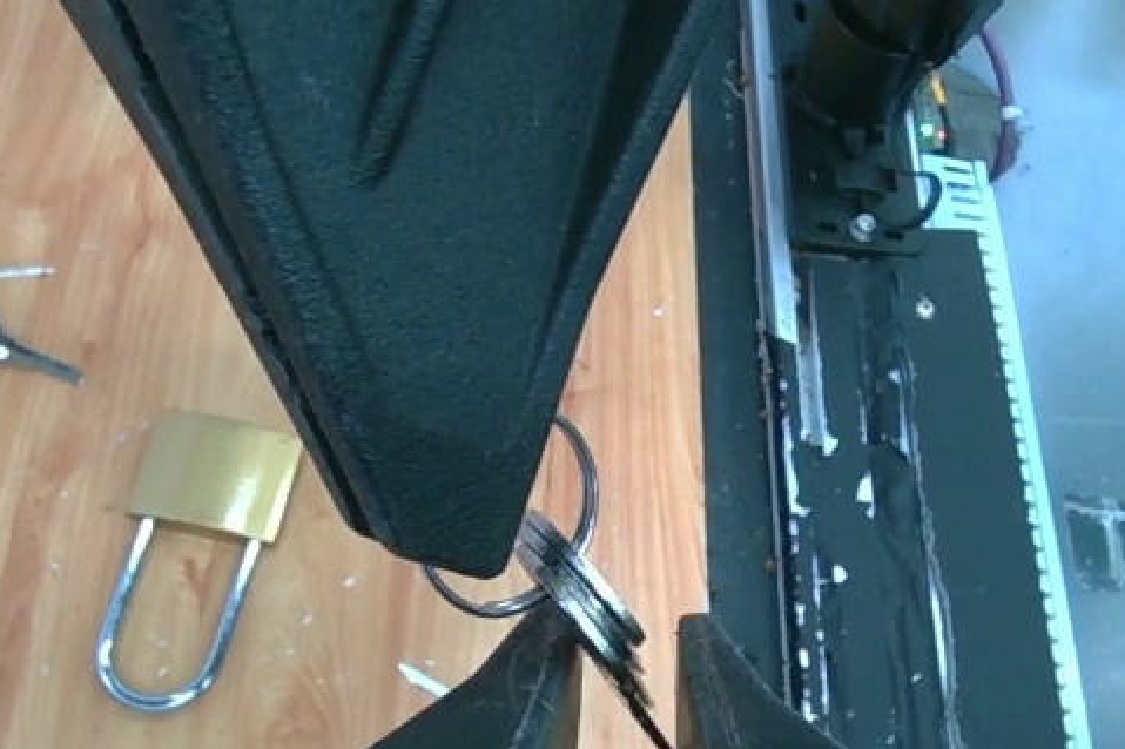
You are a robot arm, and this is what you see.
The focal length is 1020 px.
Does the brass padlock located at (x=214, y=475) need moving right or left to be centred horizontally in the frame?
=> Right
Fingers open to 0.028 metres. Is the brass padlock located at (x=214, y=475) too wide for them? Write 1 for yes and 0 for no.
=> 1
